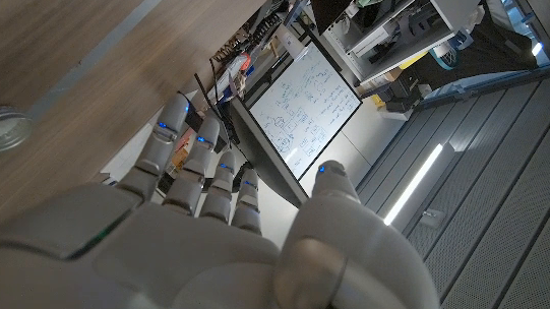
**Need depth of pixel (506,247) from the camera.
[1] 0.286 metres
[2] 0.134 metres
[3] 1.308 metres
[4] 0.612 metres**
3

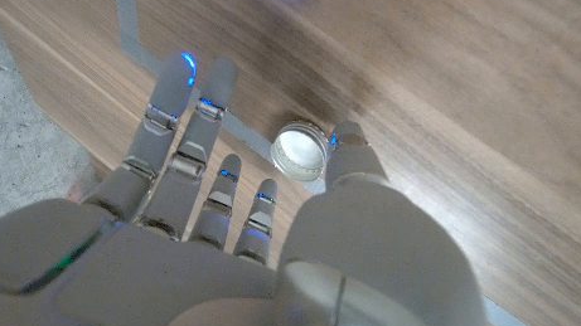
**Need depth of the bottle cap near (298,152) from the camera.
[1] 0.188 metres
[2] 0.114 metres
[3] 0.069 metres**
1

